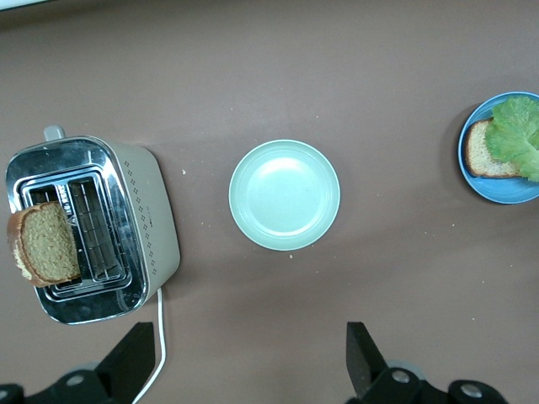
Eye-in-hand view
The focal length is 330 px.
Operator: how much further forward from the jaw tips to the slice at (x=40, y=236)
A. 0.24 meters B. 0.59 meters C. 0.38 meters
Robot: A
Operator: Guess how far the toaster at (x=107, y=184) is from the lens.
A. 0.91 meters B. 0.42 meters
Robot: B
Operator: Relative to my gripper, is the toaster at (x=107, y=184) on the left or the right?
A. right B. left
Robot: B
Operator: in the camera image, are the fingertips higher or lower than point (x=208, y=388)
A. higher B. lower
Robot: A
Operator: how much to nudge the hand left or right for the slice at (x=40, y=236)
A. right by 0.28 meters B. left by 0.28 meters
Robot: B
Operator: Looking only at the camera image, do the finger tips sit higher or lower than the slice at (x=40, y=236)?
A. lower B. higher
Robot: A
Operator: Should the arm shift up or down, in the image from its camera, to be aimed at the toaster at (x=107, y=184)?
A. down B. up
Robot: B
